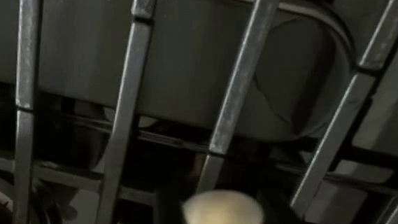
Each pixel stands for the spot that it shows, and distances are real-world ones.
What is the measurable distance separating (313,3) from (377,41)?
0.05m

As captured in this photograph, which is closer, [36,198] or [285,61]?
[285,61]

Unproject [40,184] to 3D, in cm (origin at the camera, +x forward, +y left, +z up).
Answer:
(31.3, 10.1, -4.6)

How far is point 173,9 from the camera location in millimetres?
264

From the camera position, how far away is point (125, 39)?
0.893 feet

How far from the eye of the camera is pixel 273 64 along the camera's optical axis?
277 millimetres

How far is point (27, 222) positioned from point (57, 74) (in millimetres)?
93

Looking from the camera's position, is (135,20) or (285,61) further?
(285,61)

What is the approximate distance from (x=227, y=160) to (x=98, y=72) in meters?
0.09

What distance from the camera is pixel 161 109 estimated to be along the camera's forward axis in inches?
11.39

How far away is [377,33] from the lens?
0.23 m

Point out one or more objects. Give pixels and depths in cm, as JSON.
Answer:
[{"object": "stove grates", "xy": [128, 84], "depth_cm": 24.8}]

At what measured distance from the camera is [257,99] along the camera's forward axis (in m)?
0.29

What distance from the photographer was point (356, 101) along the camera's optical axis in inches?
9.67

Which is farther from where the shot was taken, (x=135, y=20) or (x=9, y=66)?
(x=9, y=66)

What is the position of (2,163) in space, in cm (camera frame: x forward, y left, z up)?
(27.9, 11.2, -2.9)

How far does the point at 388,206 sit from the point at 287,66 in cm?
9.1

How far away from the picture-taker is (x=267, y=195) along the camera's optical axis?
16.3 centimetres
